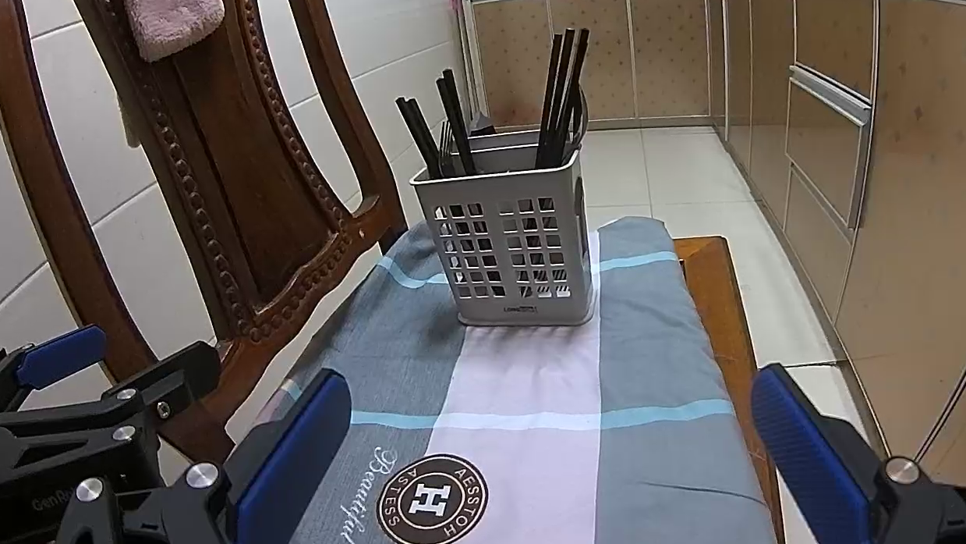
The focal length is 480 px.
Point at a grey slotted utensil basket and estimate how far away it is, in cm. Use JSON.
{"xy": [511, 230], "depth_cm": 41.2}
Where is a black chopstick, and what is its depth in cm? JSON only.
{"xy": [407, 107], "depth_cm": 43.2}
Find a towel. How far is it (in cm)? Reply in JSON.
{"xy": [173, 5], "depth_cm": 25.9}
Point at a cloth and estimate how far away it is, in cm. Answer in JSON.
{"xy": [529, 501], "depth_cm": 28.2}
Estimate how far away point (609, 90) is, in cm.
232.4
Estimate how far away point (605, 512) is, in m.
0.26
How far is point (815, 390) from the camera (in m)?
0.82
